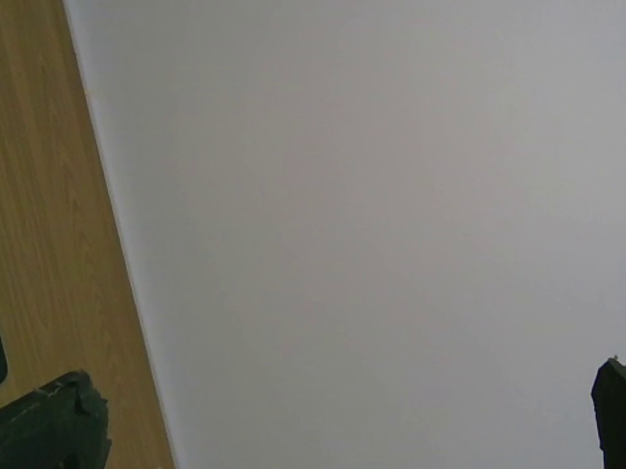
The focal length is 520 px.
Looking at this photo, what's the depth of the surface at x=314, y=247? Reply in plain English.

553 mm from the camera.

Looking at this photo, what's the depth of the surface at x=77, y=332? Reply in plain English.

470 mm from the camera.

Looking at this photo, what's the depth of the surface at x=229, y=75? Reply in plain English.

544 mm from the camera.

Looking at this photo, what's the depth of the surface at x=398, y=331? Reply in plain English.

549 mm from the camera.

Looking at this photo, what's the depth of the surface at x=548, y=171? Reply in plain English.

493 mm from the camera.

